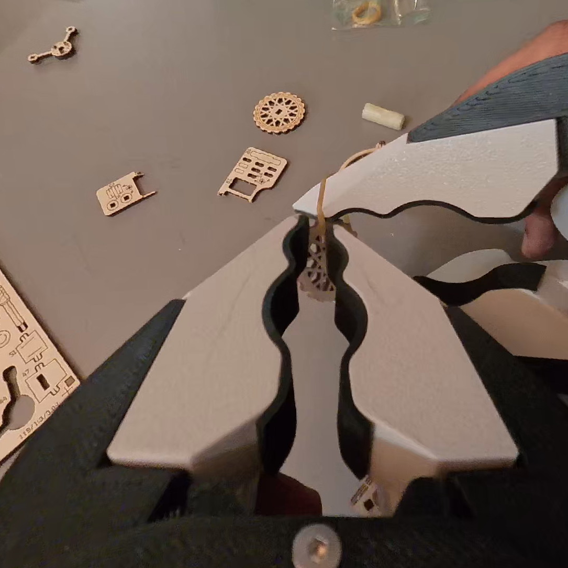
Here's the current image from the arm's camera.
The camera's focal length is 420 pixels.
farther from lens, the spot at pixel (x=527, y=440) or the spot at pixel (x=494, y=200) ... the spot at pixel (x=494, y=200)
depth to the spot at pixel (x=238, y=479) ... 72 mm
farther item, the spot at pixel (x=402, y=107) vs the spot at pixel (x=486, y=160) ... the spot at pixel (x=402, y=107)
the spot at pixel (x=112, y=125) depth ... 295 mm
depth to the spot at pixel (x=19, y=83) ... 328 mm
